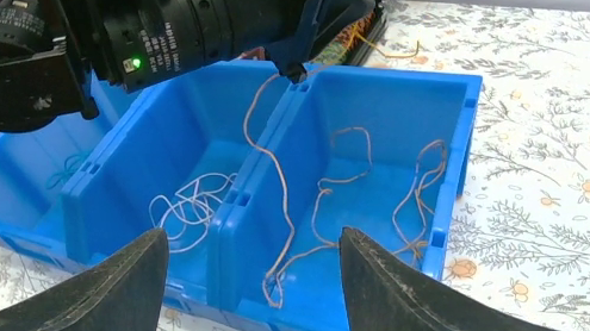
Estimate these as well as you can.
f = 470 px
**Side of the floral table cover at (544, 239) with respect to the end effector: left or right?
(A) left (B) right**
B

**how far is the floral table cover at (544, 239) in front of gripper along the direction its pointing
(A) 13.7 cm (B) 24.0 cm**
A

